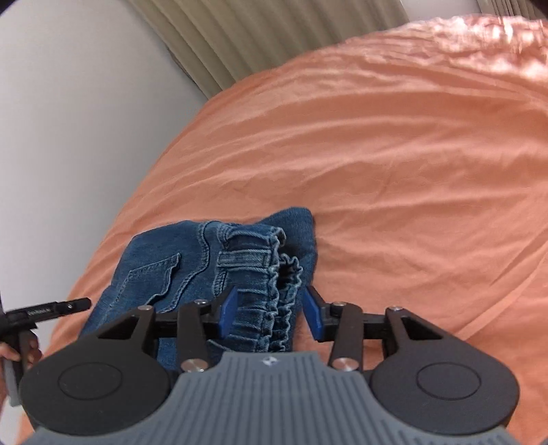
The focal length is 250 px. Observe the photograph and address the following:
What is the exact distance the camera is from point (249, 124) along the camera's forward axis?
47.5cm

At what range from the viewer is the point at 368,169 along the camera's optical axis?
241 millimetres

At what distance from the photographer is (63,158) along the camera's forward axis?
0.857 metres

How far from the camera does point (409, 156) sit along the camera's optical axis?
226 millimetres

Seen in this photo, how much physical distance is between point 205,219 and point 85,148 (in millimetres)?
1081

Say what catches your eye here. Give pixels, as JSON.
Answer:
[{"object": "pants", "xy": [178, 270]}]

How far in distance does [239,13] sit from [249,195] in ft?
4.883

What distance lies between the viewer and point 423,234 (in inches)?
6.42

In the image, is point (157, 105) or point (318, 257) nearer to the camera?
point (318, 257)

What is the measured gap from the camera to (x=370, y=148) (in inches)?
10.35

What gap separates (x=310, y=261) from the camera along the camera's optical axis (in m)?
0.197

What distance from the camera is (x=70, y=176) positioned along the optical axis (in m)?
0.891

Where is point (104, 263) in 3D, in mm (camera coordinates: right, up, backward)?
(-363, -73, -472)

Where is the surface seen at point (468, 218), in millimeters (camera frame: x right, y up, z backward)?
(143, 8, -146)

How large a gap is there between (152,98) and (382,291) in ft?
5.412

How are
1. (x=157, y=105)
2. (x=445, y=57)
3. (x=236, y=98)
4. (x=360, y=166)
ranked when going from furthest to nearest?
(x=157, y=105)
(x=236, y=98)
(x=445, y=57)
(x=360, y=166)

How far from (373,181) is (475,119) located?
16.1cm

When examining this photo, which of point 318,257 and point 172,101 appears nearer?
point 318,257
